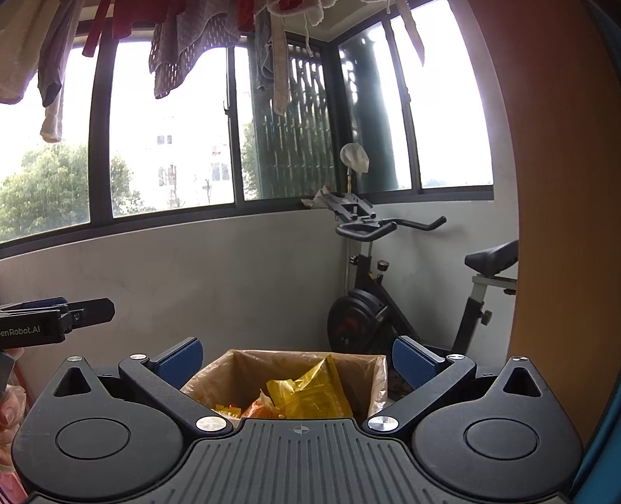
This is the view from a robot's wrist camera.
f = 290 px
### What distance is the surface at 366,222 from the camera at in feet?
4.3ft

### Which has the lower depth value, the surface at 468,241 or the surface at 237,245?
the surface at 468,241

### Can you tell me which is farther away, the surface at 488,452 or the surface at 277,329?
the surface at 277,329

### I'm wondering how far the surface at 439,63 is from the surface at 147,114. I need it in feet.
5.2ft

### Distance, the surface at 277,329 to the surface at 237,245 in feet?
1.7ft

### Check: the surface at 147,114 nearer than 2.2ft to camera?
nope

